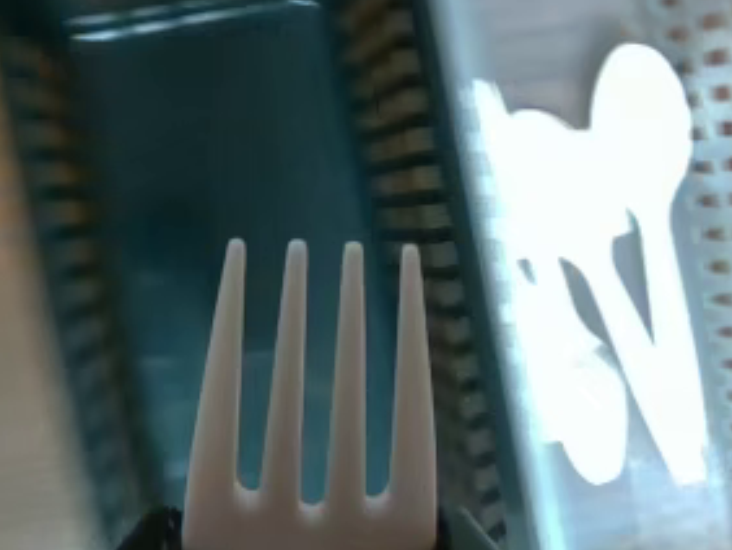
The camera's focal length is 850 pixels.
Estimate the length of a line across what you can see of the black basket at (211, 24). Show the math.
Physical size ≈ 12.2 cm
Opposite edges: (46, 282), (463, 197)
Size in the image = √((463 - 46)² + (282 - 197)²) = 426 px
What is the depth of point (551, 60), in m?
0.338
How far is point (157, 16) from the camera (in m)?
0.310
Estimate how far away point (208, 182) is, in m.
0.319
